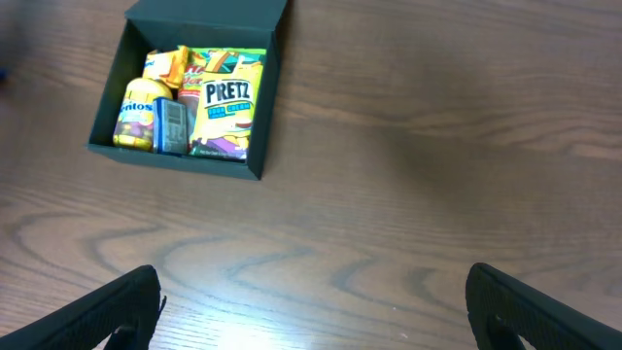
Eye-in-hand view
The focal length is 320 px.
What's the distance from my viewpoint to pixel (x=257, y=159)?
39.8 centimeters
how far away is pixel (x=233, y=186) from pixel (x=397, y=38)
33.2 centimeters
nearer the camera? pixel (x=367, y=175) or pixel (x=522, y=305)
Pixel (x=522, y=305)
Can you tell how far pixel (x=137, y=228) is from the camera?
42.2 centimeters
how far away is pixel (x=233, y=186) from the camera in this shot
43.3 centimeters
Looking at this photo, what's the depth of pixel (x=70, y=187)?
43.8 centimeters
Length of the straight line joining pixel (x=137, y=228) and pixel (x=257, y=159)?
19.1 centimeters
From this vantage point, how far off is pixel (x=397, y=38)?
48.3 centimeters
